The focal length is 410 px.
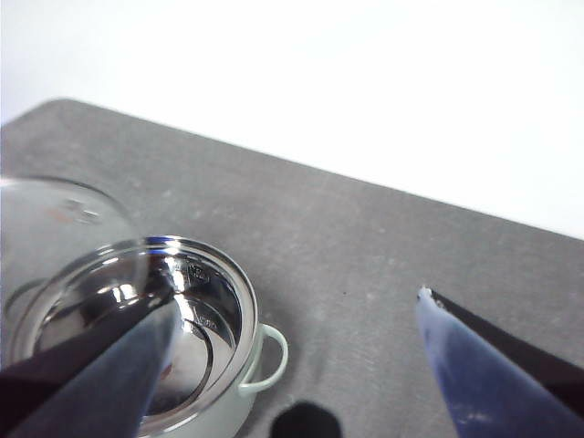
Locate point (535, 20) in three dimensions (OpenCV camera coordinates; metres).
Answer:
(0.324, -0.271, 0.565)

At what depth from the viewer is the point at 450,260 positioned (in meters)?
0.694

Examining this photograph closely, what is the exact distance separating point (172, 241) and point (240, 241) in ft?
0.715

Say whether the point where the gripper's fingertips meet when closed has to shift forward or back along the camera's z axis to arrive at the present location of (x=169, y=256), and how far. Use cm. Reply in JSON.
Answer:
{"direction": "forward", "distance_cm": 34.4}

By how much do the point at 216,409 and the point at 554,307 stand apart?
536 mm

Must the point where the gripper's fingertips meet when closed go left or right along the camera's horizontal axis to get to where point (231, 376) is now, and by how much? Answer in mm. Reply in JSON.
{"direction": "left", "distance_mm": 63}

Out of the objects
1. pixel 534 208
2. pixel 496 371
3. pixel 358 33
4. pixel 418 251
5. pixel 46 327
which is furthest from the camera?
pixel 534 208

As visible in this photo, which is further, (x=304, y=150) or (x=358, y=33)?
(x=304, y=150)

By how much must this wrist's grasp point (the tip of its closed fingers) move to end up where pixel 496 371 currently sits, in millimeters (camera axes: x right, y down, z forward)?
(44, 8, -43)

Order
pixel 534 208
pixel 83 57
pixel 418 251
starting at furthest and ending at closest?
pixel 83 57, pixel 534 208, pixel 418 251

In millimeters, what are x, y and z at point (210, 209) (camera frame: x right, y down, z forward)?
(-160, -15, 741)

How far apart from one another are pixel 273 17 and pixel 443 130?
347 mm

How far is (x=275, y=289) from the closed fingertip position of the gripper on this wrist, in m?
0.501

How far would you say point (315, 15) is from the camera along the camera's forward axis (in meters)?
0.664

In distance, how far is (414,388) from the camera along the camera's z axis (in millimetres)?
528

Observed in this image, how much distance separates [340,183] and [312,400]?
1.434 ft

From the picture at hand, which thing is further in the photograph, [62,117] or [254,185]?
[62,117]

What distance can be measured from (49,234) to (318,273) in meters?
0.436

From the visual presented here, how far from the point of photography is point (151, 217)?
2.350ft

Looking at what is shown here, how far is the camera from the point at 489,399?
0.094m

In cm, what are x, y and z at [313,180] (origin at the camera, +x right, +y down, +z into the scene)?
(2.9, -7.6, 82.8)

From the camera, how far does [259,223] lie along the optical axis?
0.726m

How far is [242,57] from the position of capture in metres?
0.757

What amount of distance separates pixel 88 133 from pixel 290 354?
658 mm

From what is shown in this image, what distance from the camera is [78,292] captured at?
46.1 cm

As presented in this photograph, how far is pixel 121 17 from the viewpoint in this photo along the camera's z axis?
78.2 cm
